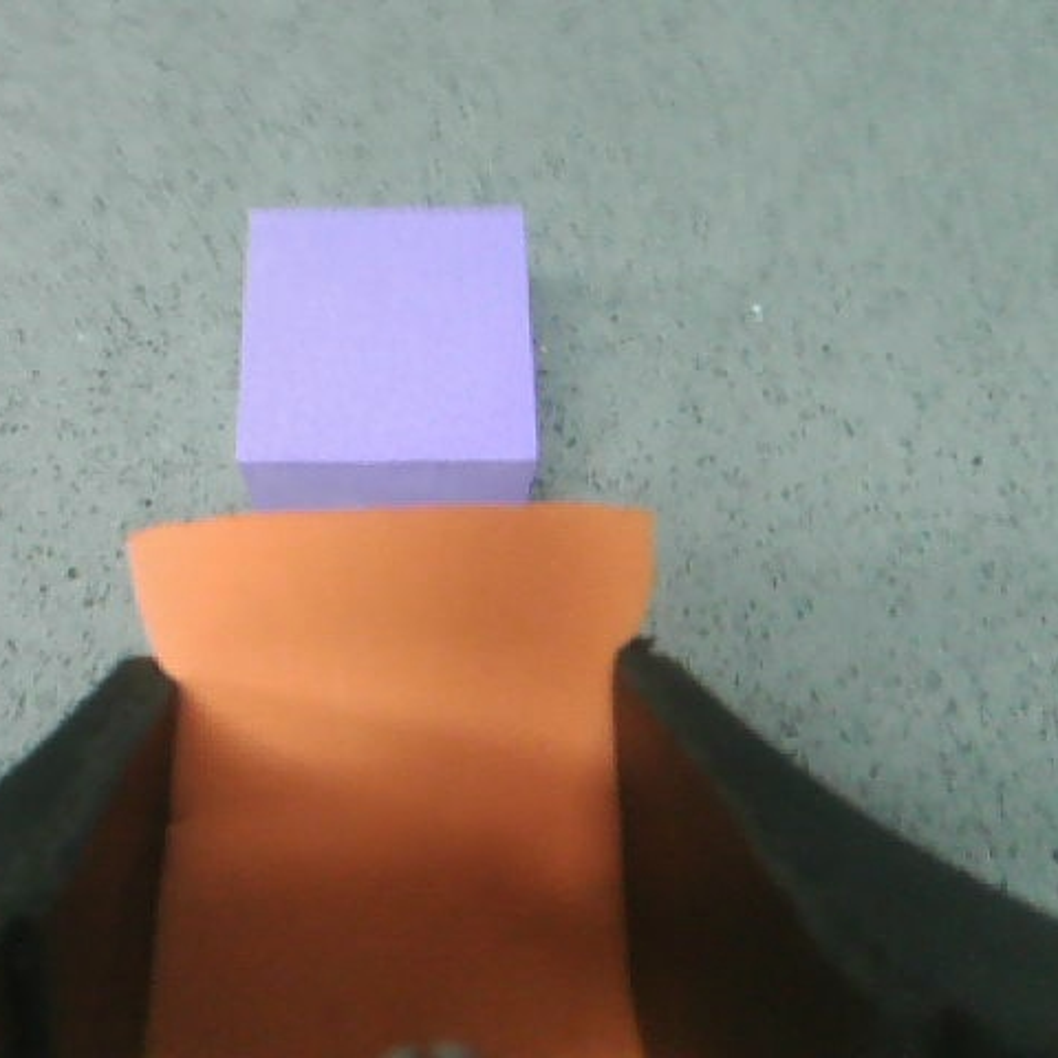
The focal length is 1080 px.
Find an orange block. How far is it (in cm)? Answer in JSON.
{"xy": [395, 869], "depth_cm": 10.7}
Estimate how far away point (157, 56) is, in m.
0.334
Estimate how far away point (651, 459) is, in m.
0.277
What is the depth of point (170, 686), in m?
0.109
